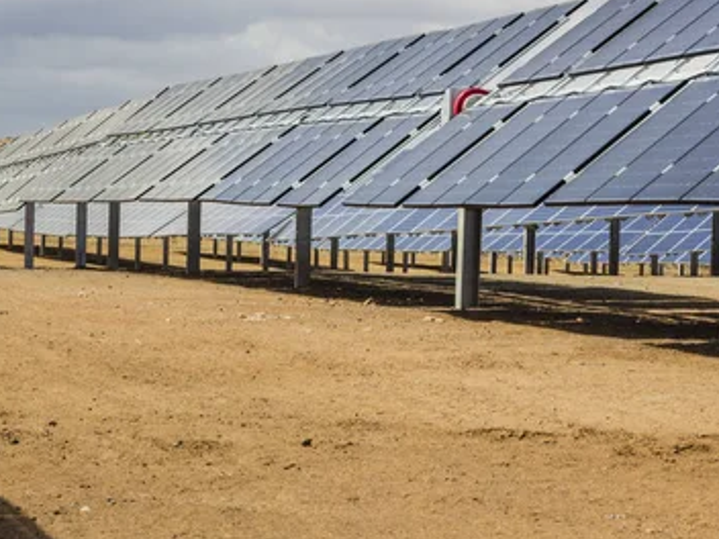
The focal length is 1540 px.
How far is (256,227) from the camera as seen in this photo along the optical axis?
5296 cm

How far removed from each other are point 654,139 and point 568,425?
1141 centimetres

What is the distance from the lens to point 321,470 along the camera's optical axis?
13051 millimetres

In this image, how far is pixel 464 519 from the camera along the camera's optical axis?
1123cm

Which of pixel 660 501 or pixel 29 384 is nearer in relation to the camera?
pixel 660 501

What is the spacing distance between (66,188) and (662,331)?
32.3 m

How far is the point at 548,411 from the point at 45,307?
51.2 feet

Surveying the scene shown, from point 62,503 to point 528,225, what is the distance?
40186 mm

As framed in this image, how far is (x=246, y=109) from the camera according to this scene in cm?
5417

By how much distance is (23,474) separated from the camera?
1255cm

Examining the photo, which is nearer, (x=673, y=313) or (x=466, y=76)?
(x=673, y=313)

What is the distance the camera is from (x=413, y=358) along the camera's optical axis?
862 inches

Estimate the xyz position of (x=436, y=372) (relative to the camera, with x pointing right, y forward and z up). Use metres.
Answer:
(1.01, 20.25, -1.36)

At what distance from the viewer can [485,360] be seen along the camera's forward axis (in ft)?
71.2

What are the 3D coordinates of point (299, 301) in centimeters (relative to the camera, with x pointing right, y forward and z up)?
(-132, 3373, -69)

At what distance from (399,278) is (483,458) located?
109 ft

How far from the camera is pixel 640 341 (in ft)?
80.8

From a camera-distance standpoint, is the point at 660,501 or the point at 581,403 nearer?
the point at 660,501

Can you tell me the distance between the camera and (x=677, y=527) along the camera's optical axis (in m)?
11.0

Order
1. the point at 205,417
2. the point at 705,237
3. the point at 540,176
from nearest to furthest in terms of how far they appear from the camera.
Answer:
the point at 205,417, the point at 540,176, the point at 705,237

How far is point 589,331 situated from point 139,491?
15.4 meters

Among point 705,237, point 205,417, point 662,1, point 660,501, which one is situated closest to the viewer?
point 660,501

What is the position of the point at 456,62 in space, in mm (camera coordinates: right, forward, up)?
(2604, 41418, 5570)
